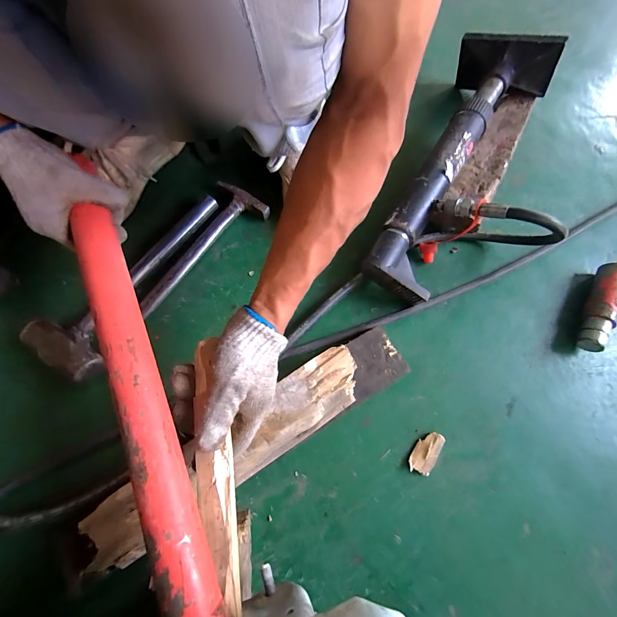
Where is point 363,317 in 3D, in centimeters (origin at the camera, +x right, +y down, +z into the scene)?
(8.3, 1.3, 45.5)

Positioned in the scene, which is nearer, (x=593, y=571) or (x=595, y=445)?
(x=593, y=571)

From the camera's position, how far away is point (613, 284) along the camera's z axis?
44.7 cm

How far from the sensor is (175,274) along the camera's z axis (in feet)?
1.48

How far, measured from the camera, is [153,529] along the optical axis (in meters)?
0.23

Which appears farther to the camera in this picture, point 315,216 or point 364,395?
point 364,395

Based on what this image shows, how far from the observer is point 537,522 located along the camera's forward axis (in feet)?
1.26

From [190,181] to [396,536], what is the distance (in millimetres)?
606

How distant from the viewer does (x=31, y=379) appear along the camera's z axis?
1.388 feet

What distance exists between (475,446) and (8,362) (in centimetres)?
65.7

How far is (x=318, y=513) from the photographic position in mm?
378

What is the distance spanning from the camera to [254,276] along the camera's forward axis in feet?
1.54

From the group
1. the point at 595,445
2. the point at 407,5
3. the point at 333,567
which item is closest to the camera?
the point at 407,5

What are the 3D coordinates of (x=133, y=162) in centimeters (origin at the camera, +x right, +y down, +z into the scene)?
(-26.6, -22.2, 46.2)

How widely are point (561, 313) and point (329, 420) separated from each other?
407 millimetres

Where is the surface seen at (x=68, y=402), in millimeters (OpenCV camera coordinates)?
(-335, 131, 424)

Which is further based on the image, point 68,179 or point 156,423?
point 68,179

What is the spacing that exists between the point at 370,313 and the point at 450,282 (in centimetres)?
14.0

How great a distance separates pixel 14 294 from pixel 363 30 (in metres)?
0.55

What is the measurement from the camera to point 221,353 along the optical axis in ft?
0.93

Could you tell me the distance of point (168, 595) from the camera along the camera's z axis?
214 mm

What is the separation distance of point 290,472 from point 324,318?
0.21 m

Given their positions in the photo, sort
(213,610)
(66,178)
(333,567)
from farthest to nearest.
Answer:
1. (333,567)
2. (66,178)
3. (213,610)
